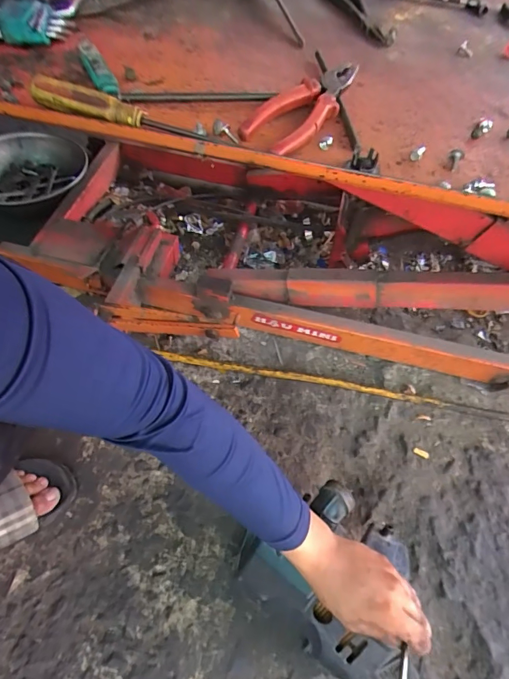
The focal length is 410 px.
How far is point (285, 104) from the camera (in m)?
0.430
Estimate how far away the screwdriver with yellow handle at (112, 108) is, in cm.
40.7
